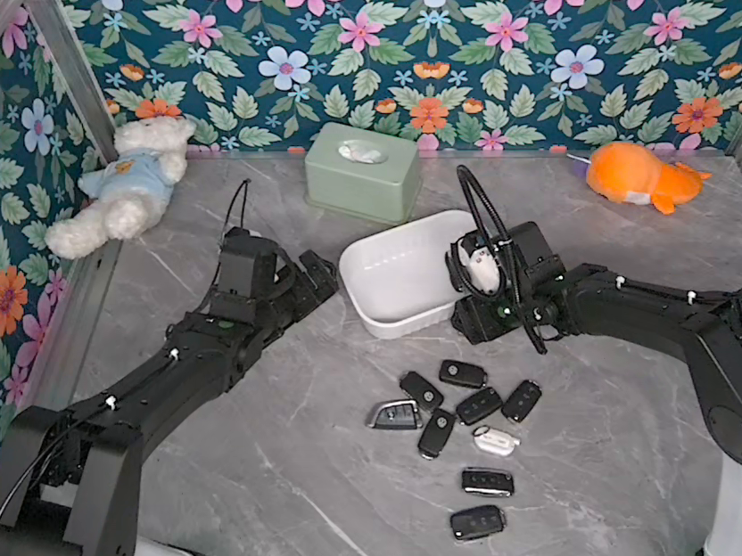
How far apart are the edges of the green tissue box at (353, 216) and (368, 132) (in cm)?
14.7
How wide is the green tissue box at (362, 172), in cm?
19.6
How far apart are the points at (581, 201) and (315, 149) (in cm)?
47.6
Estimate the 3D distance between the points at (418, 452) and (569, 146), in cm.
65.8
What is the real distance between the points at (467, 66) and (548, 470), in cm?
64.8
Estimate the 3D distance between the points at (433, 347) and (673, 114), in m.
0.634
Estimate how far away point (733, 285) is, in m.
1.048
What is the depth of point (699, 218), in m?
1.137
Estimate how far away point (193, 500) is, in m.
0.844
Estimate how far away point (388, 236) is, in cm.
103.6
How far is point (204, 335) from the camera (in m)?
0.648
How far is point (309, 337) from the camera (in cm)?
99.0
